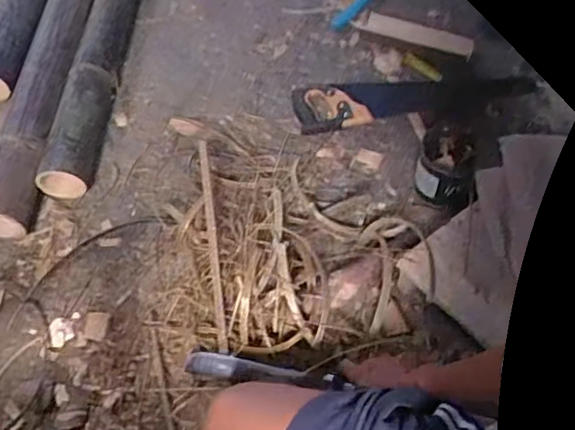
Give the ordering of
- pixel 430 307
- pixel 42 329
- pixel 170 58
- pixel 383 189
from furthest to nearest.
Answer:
pixel 170 58
pixel 383 189
pixel 42 329
pixel 430 307

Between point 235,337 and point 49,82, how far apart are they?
64.5 centimetres

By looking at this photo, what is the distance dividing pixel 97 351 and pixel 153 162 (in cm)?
36.3

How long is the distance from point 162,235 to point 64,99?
323mm

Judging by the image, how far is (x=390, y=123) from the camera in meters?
1.091

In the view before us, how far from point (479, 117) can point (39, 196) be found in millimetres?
784

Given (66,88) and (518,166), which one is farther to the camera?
(66,88)

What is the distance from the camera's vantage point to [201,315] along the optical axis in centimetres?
92.3

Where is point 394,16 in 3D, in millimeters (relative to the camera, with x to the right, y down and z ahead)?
(213, -394, 1163)

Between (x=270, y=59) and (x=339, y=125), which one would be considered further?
(x=270, y=59)

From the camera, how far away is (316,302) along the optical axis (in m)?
0.906

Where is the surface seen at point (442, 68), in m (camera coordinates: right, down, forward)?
(0.287, -0.271, 1.082)

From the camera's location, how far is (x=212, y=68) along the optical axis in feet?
3.925

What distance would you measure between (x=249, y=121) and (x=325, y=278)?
1.262 feet

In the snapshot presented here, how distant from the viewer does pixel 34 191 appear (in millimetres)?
1038

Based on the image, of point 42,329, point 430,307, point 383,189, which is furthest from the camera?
point 383,189

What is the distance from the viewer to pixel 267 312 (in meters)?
0.898

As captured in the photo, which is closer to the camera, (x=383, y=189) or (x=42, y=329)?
(x=42, y=329)

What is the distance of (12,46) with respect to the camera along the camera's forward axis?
1140 millimetres

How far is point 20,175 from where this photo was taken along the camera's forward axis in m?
1.023

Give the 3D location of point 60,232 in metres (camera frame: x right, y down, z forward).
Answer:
(-0.401, 0.031, 1.038)

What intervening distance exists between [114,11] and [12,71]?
24.5cm

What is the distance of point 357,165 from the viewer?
1090 millimetres
